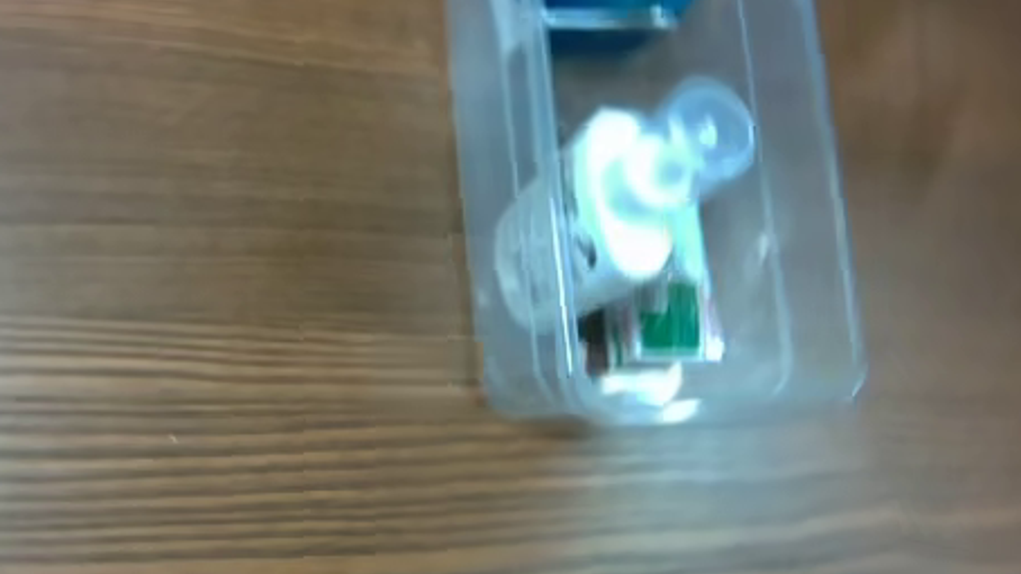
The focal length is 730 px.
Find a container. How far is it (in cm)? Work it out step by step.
Pixel: (759, 230)
Edges: (463, 211), (837, 179)
Size in pixels = √((837 − 463)² + (211 − 179)²) = 375 px
Real size ≈ 15.7 cm
Distance from the camera = focal length × real size ÷ size in pixels = 730 × 15.7 ÷ 375 = 30.6 cm
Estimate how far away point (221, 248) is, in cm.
30.4
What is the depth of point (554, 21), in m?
0.329
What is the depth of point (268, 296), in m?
0.307
